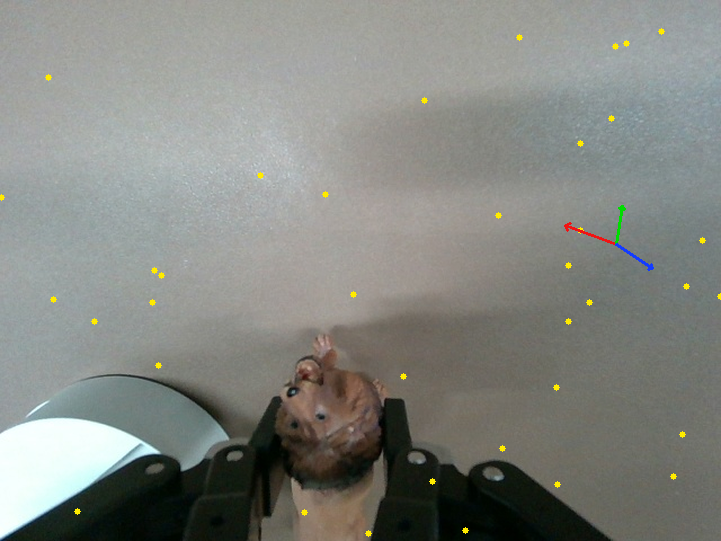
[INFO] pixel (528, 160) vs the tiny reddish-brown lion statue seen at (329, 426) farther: Pixel (528, 160)
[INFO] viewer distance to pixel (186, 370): 0.208 m
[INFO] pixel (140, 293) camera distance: 0.200 m
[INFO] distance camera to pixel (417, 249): 0.186 m
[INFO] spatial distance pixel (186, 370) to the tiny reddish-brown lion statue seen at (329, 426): 0.116 m
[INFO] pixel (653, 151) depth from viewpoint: 0.170 m
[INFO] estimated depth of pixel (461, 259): 0.186 m
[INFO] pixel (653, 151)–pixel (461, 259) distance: 0.085 m
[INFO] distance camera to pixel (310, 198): 0.183 m
